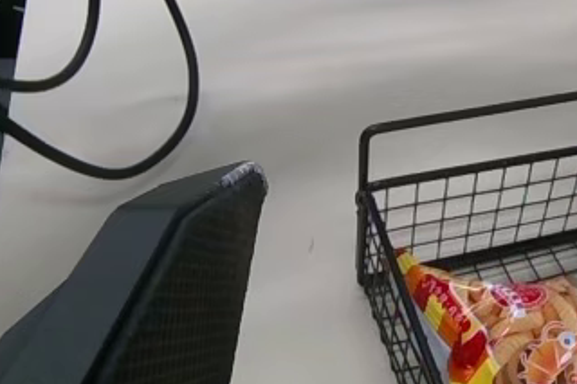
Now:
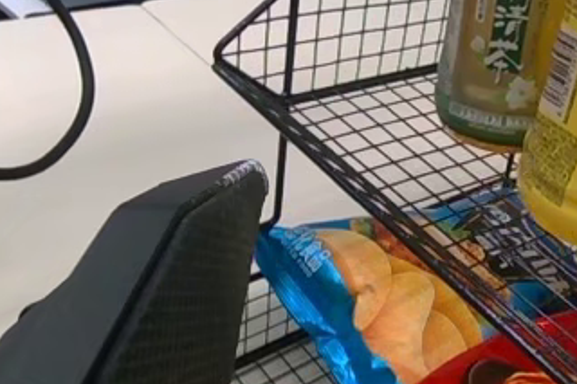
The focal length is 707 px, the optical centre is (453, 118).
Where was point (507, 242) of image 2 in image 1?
out of view
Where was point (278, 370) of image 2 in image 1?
out of view
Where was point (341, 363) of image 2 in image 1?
out of view
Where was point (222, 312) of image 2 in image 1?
on the gripper
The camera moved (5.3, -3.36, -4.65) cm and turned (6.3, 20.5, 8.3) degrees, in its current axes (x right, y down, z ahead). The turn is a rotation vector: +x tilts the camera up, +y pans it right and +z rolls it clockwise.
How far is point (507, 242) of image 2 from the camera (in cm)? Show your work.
Same point in image 1: out of view, so can't triangulate
Depth ≈ 36.0 cm
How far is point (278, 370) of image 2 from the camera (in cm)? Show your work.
Same point in image 1: out of view, so can't triangulate
Depth ≈ 36.7 cm
